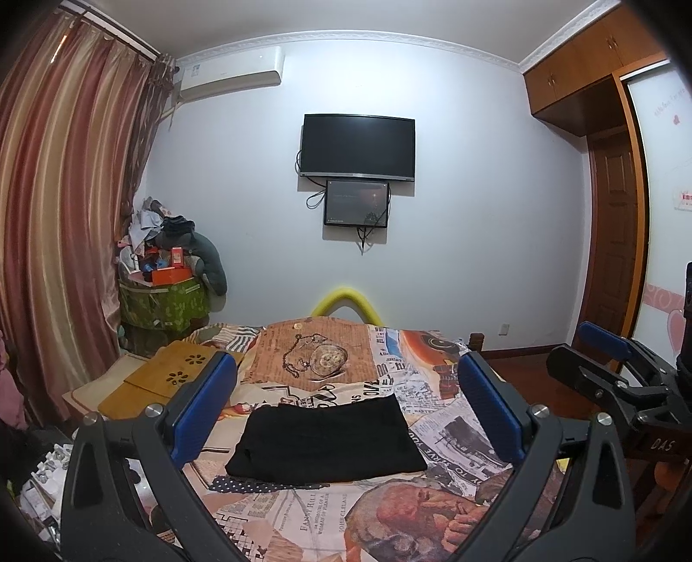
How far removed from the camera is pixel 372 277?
5.833 feet

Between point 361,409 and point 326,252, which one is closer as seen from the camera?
point 361,409

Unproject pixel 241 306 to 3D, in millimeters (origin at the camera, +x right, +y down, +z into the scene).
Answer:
(-759, 192, 1812)

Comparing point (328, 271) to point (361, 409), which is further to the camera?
point (328, 271)

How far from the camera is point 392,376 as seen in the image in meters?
0.728

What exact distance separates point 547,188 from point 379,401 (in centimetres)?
218.8

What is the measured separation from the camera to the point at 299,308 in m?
1.818

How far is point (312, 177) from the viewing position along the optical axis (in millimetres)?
1643

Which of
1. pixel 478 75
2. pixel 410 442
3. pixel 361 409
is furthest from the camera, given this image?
pixel 478 75

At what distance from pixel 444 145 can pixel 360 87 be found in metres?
0.723

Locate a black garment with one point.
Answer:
(327,441)

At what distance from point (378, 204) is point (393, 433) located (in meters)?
1.393

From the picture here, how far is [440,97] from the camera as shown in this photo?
1.521m

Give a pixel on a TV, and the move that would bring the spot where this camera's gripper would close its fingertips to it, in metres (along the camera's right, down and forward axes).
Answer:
(358,146), offset (0.074, -0.882, 1.408)

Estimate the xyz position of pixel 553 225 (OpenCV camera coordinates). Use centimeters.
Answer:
(173.0, -45.6, 169.0)

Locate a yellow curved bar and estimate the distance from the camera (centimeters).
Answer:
(344,295), 179.4 centimeters

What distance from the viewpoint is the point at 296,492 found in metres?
0.299

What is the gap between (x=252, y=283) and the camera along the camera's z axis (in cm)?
178.2

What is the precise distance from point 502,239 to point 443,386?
1.534 metres

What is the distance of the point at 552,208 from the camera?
1664mm
